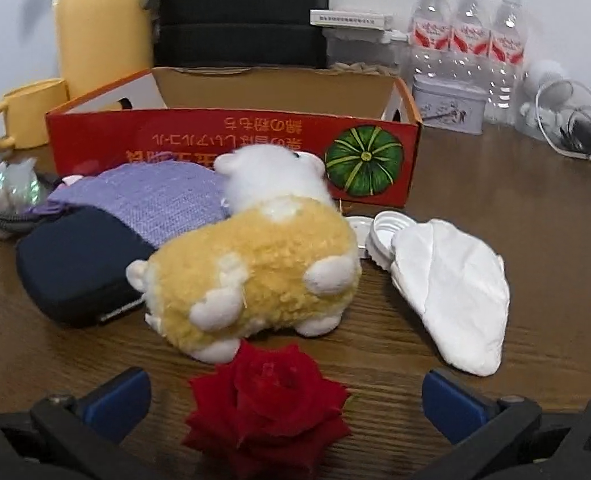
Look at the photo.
Which has the lower depth value, the spot at pixel (357, 16) or the spot at pixel (491, 263)?
(A) the spot at pixel (357, 16) (B) the spot at pixel (491, 263)
=> (B)
Which has the lower depth value, the spot at pixel (182, 218) or the spot at pixel (374, 33)?
(A) the spot at pixel (182, 218) (B) the spot at pixel (374, 33)
=> (A)
Which has the lower depth value, the spot at pixel (566, 7) or the spot at pixel (241, 172)?
(A) the spot at pixel (566, 7) (B) the spot at pixel (241, 172)
=> (B)
